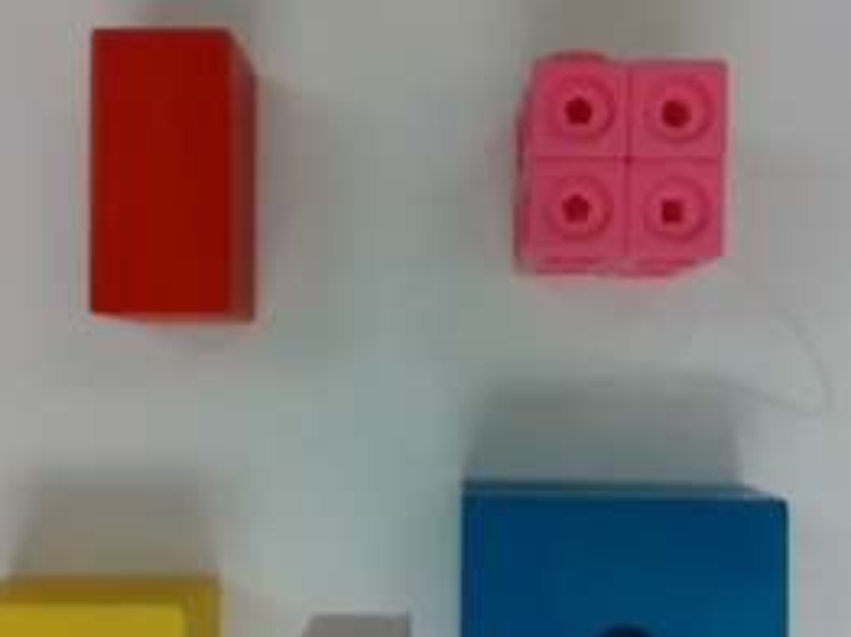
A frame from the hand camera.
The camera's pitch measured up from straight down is 3 degrees.
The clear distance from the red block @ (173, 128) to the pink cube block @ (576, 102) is 6.0cm.
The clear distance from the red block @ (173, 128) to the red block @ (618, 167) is 5.9cm.
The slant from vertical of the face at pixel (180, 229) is 89 degrees.
